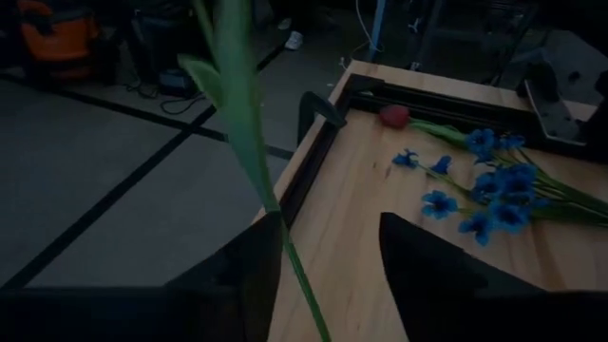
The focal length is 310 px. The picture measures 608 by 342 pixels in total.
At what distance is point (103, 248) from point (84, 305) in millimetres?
1474

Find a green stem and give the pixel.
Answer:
(249, 142)

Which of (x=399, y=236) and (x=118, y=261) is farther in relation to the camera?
(x=118, y=261)

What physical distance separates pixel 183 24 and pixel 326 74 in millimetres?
1099

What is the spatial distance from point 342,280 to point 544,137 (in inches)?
14.47

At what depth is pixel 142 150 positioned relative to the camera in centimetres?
168.9

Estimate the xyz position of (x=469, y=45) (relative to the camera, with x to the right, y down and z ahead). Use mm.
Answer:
(1573, -1240, 2934)

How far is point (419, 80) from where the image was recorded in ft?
1.86

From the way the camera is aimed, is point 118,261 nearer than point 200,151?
Yes

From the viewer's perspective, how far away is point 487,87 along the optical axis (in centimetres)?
56.1

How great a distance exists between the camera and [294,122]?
6.396 ft

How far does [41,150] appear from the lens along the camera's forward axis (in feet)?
5.46

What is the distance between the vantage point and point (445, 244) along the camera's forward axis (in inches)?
3.10

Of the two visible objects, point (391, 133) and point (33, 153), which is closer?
point (391, 133)

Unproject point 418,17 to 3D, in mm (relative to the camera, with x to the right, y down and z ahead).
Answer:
(1142, -1591, 3105)

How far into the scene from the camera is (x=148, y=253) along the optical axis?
48.36 inches

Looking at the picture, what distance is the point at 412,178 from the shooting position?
1.274 ft

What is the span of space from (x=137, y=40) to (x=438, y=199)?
2187 mm
